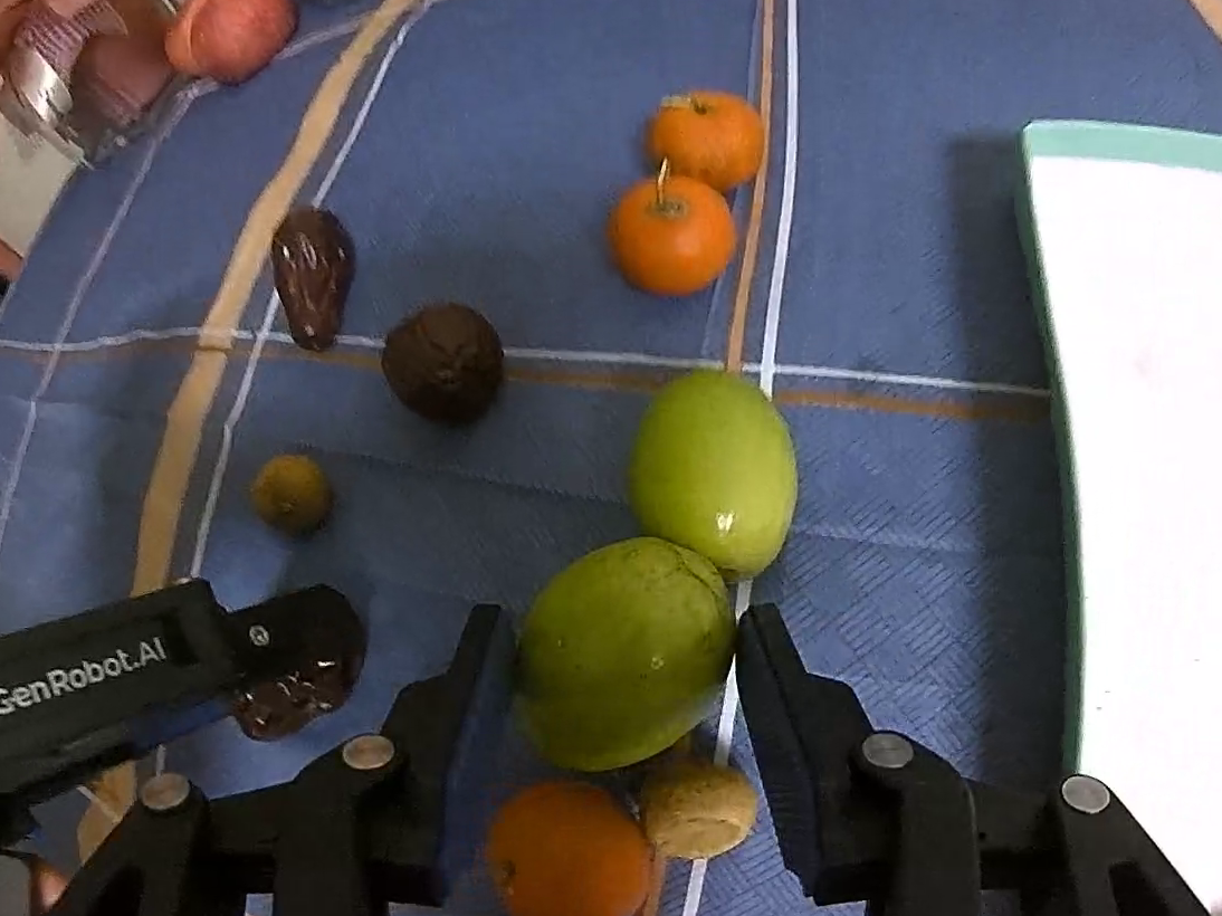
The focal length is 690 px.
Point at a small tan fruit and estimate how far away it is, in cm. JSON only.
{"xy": [698, 811], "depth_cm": 13.0}
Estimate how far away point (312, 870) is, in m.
0.054
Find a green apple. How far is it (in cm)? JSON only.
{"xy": [710, 478], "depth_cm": 14.3}
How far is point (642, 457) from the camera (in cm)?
15.3
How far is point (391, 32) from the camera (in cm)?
31.4
